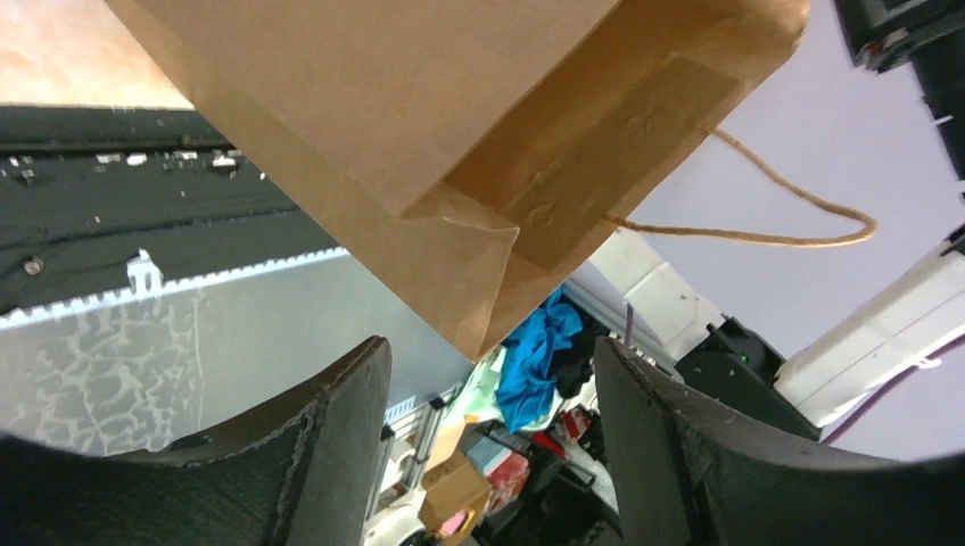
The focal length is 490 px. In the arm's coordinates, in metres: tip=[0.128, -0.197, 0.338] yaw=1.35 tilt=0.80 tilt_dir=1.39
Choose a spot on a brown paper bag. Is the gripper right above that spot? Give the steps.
Brown paper bag: at (460, 125)
Spot straight below the gripper: (113, 29)
Offset right in the image ≈ 0.012 m
Offset up in the image ≈ 0.057 m (measured in the arm's xy plane; from this camera angle, the point appears below the landing spot)
Image right, in the arm's axes = (cos(yaw), sin(yaw)) = (cos(1.35), sin(1.35)) = (0.219, 0.976)
Image up, in the arm's axes = (-sin(yaw), cos(yaw)) = (-0.976, 0.219)
Move = offset right × image right + offset up × image up = 0.012 × (0.219, 0.976) + 0.057 × (-0.976, 0.219) = (-0.053, 0.024) m
Goal = tip + move = (0.128, -0.197) + (-0.053, 0.024) = (0.075, -0.173) m
Distance to move = √((-0.053)² + 0.024²) = 0.058 m
Lined up (within 0.02 m)? 0.058 ≥ 0.02, so no
